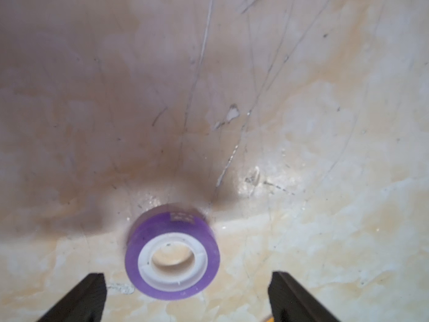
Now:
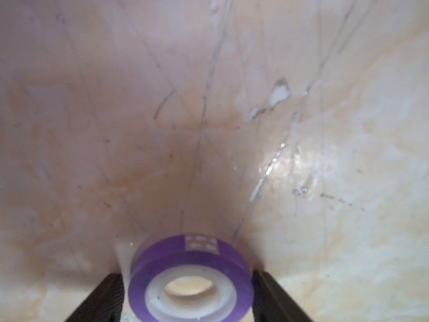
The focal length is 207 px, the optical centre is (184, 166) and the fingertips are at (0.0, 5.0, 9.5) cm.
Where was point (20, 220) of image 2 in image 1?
[44, 198]
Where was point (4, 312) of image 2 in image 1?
[14, 284]
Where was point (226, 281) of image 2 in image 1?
[201, 247]
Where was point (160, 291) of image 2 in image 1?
[149, 257]
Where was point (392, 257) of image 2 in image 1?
[317, 231]
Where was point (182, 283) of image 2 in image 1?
[166, 253]
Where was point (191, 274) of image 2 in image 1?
[174, 240]
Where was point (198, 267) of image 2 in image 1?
[179, 235]
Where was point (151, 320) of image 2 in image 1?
[141, 283]
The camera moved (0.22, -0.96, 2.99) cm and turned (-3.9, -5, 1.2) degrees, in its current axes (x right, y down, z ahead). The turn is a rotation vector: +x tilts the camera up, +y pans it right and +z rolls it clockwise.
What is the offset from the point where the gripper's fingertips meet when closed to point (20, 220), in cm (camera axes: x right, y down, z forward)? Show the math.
Same point in image 1: (44, 198)
Lens distortion: small
With the camera's turn undone = (44, 198) rotated by (3.9, 5, -1.2) degrees = (70, 185)
Disparity in x = 70 - 20 = 50 px
Pixels from centre = 70 - 184 = -114 px
Depth = (focal length * move right - pixels from centre * move ahead) / disparity = (207 * 0.22 - (-114) * 2.99) / 50 = (45.54 - (-340.86)) / 50 = 386.4 / 50 = 7.7 cm
Right of the camera = (x - centre x) * depth / focal length = (20 - 184) * 7.7 / 207 = -6.1 cm
Down from the camera = (y - centre y) * depth / focal length = (220 - 166) * 7.7 / 207 = 2.0 cm
From the fingertips = (right, down, depth) - fingertips = (-6.1, 2.0, 7.7) - (0.0, 5.0, 9.5) = (-6.1, -3.0, -1.8) cm
Would the fingertips close on that exact spot? no
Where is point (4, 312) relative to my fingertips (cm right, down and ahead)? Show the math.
Same point in image 1: (14, 284)
Lens distortion: small
With the camera's turn undone = (14, 284) rotated by (3.9, 5, -1.2) degrees = (49, 262)
Disparity in y = 262 - 312 = -50 px
Pixels from centre = 262 - 166 = 96 px
Depth = (focal length * move down - pixels from centre * move ahead) / disparity = (207 * (-0.96) - 96 * 2.99) / (-50) = (-198.72 - 287.04) / (-50) = -485.76 / (-50) = 9.7 cm
Right of the camera ≈ -8.5 cm
Down from the camera ≈ 6.4 cm
From the fingertips = (right, down, depth) - fingertips = (-8.5, 6.4, 9.7) - (0.0, 5.0, 9.5) = (-8.5, 1.4, 0.2) cm
Would the fingertips close on that exact spot? no
